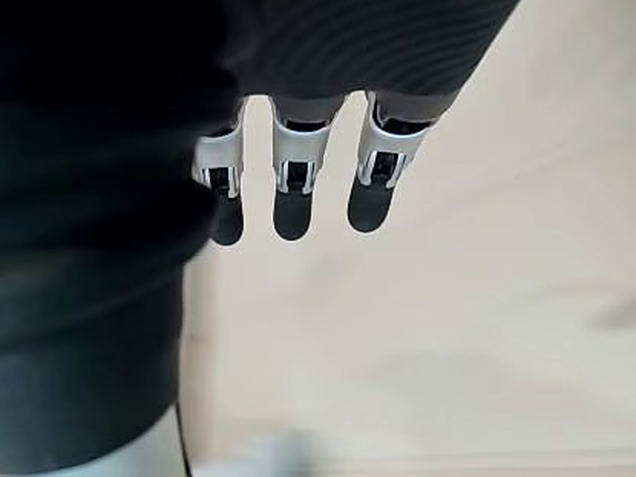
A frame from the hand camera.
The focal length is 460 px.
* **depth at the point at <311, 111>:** 0.134 metres.
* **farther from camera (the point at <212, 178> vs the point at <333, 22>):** The point at <212, 178>.
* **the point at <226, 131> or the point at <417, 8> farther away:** The point at <226, 131>.
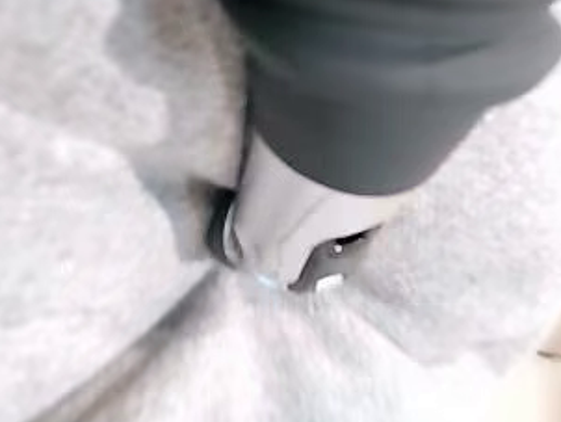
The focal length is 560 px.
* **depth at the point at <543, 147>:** 0.099 metres.
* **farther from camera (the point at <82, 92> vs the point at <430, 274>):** The point at <430, 274>.
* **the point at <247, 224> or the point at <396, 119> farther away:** The point at <247, 224>.
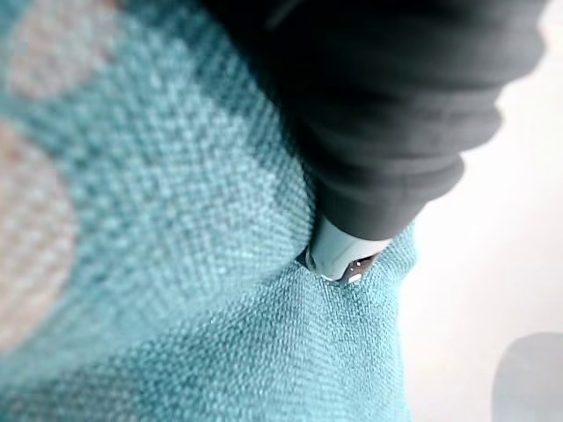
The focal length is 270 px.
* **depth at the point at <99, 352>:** 0.068 metres.
